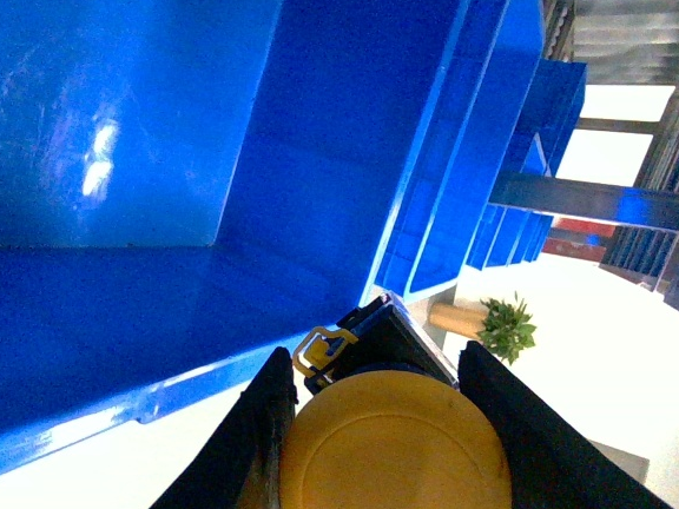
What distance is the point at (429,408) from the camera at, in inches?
3.0 inches
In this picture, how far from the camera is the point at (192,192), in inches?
15.5 inches
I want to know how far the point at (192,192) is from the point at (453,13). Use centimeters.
24.9 centimeters
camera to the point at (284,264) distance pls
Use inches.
16.3 inches
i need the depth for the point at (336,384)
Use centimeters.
8.3 centimeters
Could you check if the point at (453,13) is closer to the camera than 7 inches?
no
